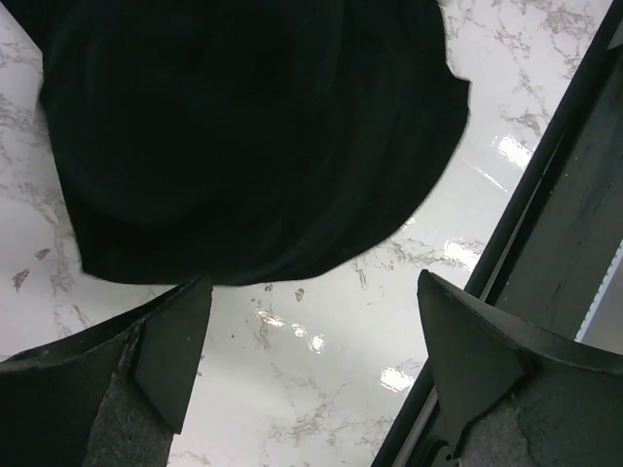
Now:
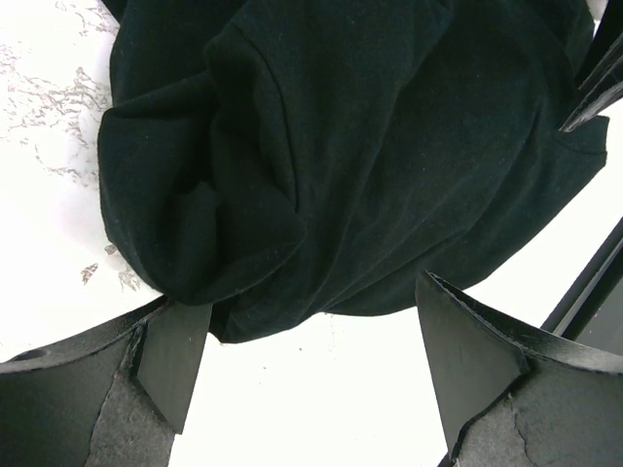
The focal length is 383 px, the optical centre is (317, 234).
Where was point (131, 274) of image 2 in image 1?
[63, 277]
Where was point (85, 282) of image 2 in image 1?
[17, 288]
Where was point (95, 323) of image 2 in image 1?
[30, 326]
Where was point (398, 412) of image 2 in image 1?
[336, 391]
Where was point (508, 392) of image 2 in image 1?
on the gripper
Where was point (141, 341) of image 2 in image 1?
on the gripper
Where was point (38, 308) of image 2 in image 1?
out of view
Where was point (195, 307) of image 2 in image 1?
on the gripper
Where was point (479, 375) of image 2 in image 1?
on the gripper
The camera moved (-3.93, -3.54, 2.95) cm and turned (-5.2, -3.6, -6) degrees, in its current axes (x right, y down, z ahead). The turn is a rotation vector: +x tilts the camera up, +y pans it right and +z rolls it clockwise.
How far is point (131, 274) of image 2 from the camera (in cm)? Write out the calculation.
Same point in image 1: (63, 277)
Lens distortion: small
Without the rotation = (63, 277) rotated by (5.2, 3.6, 6) degrees = (96, 217)
Parallax in y = 217 - 274 = -57 px
Pixels from centre = 217 - 234 = -17 px
Depth = (focal length × move down - pixels from centre × move ahead) / parallax = (383 × (-3.54) - (-17) × 2.95) / (-57) = (-1355.82 - (-50.15)) / (-57) = -1305.67 / (-57) = 22.9 cm
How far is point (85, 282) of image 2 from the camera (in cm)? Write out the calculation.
Same point in image 1: (17, 288)
Lens distortion: small
Without the rotation = (17, 288) rotated by (5.2, 3.6, 6) degrees = (53, 223)
Parallax in y = 223 - 282 = -59 px
Pixels from centre = 223 - 234 = -11 px
Depth = (focal length × move down - pixels from centre × move ahead) / parallax = (383 × (-3.54) - (-11) × 2.95) / (-59) = (-1355.82 - (-32.45)) / (-59) = -1323.37 / (-59) = 22.4 cm
